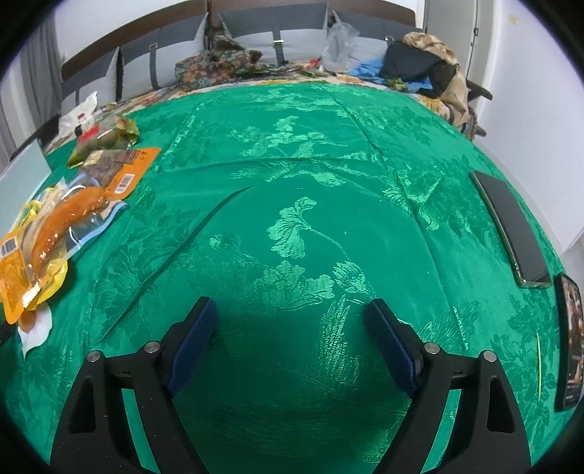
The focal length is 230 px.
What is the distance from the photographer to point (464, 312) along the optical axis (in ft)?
0.347

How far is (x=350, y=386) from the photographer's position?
8.9 centimetres

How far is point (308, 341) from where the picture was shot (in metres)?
0.104

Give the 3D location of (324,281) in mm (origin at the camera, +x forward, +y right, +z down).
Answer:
(124, 19, 23)

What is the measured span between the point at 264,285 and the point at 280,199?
70 mm

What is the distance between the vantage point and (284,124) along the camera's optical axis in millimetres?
250

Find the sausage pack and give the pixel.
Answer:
(62,218)

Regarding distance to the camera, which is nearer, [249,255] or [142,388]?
[142,388]

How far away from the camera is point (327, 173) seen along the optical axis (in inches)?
7.25

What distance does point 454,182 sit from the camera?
0.188m

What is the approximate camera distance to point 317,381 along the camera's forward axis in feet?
0.299

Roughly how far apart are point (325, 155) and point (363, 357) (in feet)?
0.578

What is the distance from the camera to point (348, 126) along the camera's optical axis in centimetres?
25.0

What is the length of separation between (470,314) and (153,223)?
0.772ft

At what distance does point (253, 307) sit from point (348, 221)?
85 millimetres

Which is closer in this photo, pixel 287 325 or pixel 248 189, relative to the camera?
pixel 287 325

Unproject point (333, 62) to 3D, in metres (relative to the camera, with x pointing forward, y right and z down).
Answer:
(0.822, 0.211, -0.868)

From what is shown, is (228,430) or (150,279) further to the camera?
(150,279)
